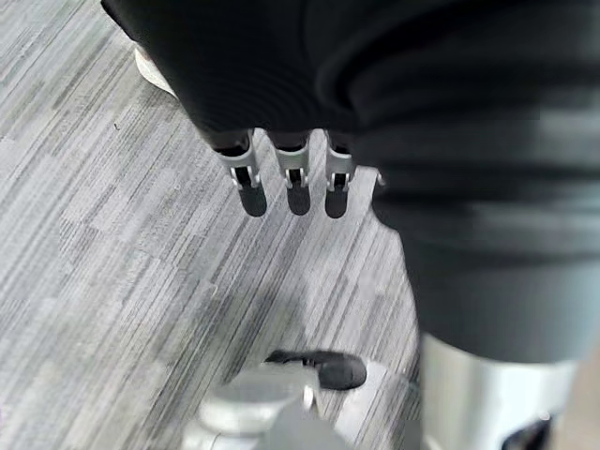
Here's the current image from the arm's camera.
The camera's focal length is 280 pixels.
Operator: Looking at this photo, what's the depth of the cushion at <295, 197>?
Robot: I don't see a cushion.
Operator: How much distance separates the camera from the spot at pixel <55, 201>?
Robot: Maybe 55.2 cm.
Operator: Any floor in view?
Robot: yes
